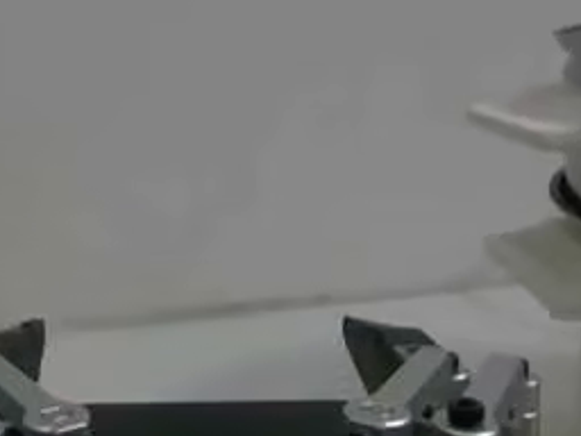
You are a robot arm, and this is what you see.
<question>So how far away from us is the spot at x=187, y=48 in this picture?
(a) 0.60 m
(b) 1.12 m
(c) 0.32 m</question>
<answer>a</answer>
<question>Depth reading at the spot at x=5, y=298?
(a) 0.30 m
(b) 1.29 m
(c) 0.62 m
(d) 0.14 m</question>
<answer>c</answer>
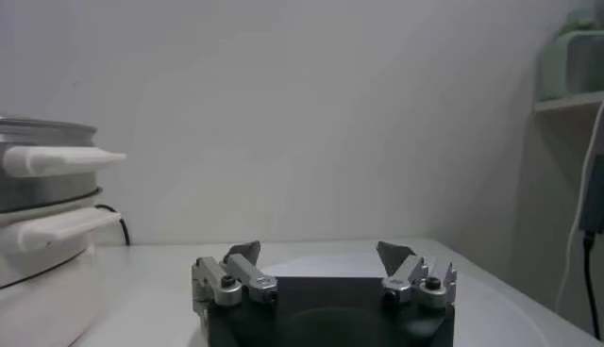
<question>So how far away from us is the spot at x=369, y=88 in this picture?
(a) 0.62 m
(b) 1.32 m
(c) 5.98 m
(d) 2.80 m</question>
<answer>a</answer>
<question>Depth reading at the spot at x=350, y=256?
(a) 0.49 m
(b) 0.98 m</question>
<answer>a</answer>
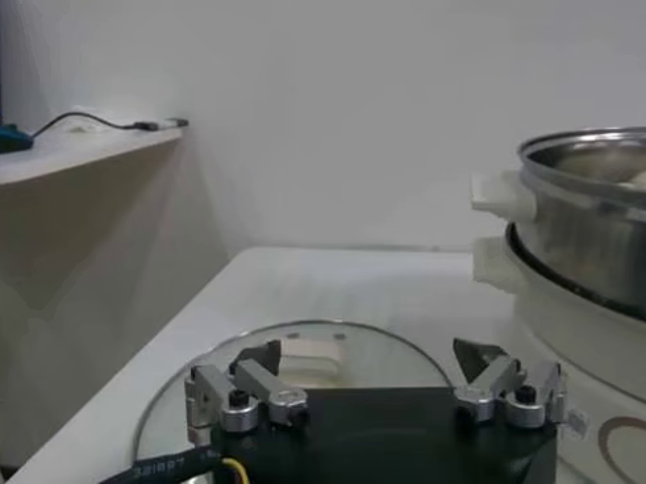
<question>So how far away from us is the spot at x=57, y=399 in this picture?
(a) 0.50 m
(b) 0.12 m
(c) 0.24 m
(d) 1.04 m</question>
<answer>d</answer>
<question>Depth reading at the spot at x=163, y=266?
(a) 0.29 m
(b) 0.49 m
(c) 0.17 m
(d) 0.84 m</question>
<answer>d</answer>
